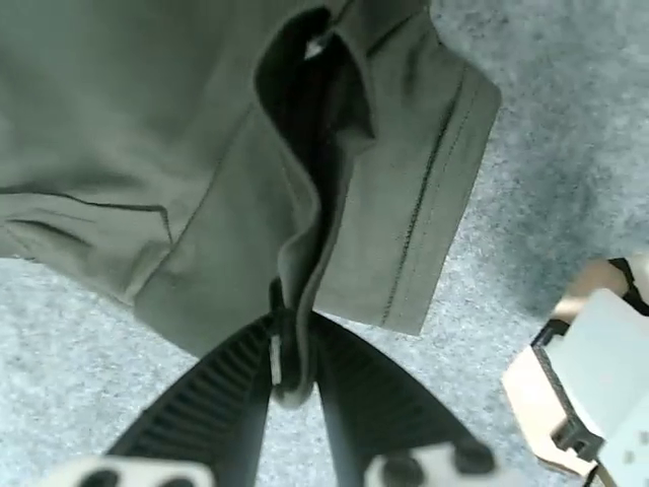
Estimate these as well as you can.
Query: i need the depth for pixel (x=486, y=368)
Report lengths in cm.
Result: Approx. 22.6 cm.
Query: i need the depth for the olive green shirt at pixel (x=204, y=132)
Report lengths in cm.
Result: Approx. 17.6 cm.
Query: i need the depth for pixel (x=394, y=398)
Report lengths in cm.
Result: Approx. 9.5 cm.
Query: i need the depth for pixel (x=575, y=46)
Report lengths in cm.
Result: Approx. 17.4 cm.
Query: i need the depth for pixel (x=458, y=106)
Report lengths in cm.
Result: Approx. 18.1 cm.
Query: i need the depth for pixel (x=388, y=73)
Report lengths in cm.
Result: Approx. 16.9 cm.
